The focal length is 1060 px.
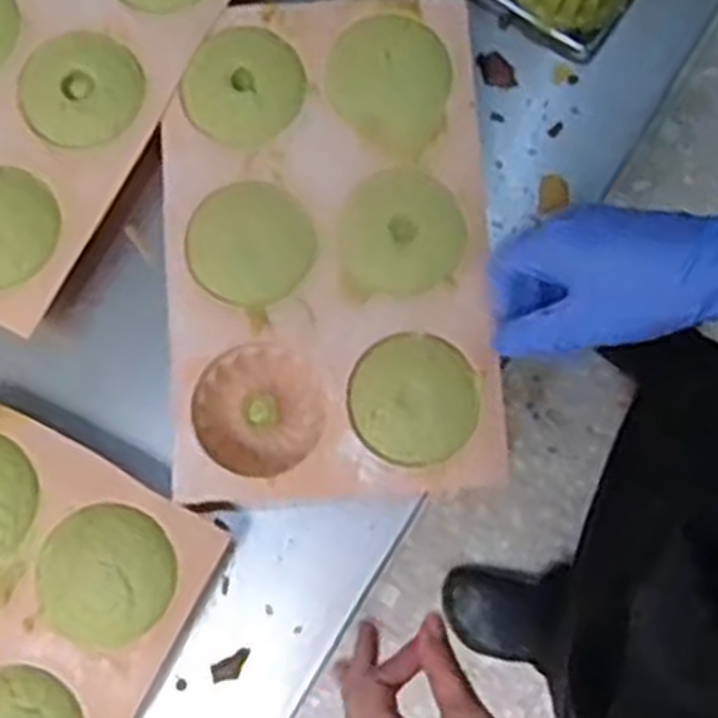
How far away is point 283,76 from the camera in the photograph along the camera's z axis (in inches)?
22.84

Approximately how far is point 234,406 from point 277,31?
0.212 metres

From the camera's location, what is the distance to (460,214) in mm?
572

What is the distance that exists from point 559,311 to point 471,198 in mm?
108

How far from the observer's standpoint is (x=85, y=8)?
0.592 meters

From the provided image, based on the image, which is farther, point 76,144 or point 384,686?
point 76,144

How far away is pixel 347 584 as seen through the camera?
581mm

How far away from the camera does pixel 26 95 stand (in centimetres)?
58.6

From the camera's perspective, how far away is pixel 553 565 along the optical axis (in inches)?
50.78

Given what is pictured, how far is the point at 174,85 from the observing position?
58.8cm

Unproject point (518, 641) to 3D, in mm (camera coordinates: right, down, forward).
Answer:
(187, 331, 1248)

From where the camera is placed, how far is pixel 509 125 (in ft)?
2.023

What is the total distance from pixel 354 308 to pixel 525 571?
80.5cm

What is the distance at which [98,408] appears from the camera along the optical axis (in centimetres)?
59.3

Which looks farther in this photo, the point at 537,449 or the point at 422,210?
the point at 537,449

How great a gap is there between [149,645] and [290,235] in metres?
0.225

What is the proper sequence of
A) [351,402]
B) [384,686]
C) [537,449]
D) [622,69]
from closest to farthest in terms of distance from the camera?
[384,686], [351,402], [622,69], [537,449]

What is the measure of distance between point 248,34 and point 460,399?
236 millimetres

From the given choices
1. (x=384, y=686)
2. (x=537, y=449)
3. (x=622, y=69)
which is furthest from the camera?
(x=537, y=449)

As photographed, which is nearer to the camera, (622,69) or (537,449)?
(622,69)

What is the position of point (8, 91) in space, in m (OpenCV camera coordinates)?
(-0.196, -0.150, 0.588)

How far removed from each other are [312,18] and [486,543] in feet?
2.780

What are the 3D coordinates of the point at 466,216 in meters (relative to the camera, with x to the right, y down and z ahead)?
(0.058, -0.078, 0.573)
